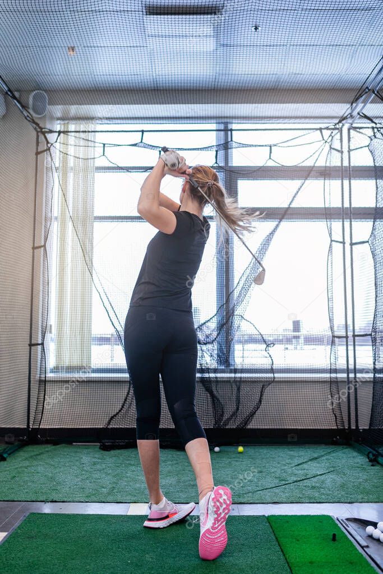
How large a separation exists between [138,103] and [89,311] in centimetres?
185

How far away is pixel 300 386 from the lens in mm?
3682

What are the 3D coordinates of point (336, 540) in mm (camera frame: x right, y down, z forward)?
(527, 923, 1671)

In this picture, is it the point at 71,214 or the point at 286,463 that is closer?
the point at 286,463

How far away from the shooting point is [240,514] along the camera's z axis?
199cm

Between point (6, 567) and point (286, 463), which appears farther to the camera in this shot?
point (286, 463)

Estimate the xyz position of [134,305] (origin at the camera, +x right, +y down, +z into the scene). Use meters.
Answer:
(-0.22, 0.07, 1.74)

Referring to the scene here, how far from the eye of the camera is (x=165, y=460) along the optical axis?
9.64 feet

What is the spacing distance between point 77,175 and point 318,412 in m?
2.76

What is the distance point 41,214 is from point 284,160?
2066 millimetres

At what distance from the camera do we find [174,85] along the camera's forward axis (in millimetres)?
3941

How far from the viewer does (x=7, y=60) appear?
3.49 meters

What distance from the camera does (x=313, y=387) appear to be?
369 cm

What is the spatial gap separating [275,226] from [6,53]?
2362mm

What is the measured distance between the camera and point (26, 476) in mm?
2553

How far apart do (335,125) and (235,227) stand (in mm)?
2028

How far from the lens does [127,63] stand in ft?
11.9

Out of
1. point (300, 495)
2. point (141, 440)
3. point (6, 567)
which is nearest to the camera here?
point (6, 567)

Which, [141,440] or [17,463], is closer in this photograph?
[141,440]

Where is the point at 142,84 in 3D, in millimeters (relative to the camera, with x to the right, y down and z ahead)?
(-421, -1727, 3916)

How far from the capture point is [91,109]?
3.95 metres

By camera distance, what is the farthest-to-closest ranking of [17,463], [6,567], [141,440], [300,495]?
[17,463], [300,495], [141,440], [6,567]

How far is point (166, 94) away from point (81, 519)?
133 inches
